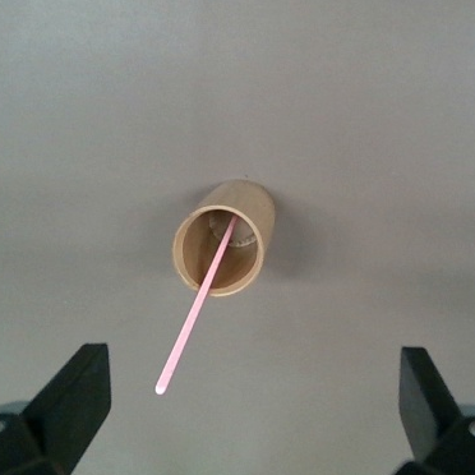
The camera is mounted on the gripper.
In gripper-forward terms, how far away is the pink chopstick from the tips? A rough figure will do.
Something like 206 millimetres.

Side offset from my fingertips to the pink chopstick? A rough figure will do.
71 millimetres left.

